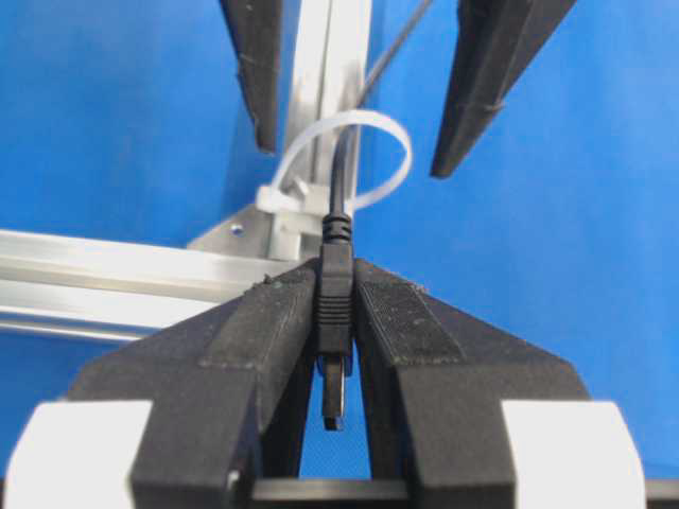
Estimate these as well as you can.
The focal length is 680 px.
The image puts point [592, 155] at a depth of 30.4 cm.
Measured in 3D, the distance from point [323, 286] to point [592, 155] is 21.0 cm.
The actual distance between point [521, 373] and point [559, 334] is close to 20.6 cm.
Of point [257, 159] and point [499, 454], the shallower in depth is point [499, 454].
